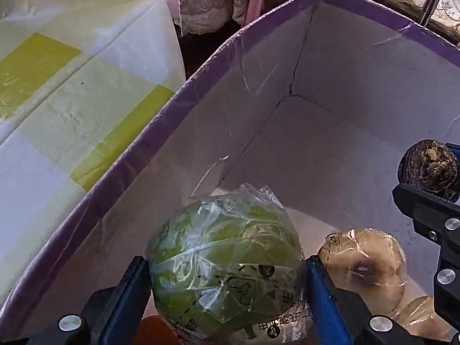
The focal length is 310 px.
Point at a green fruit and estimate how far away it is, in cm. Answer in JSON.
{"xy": [224, 259], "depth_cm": 9.2}
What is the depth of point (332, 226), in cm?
22.1
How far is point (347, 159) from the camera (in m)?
0.249
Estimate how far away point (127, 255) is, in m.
0.142
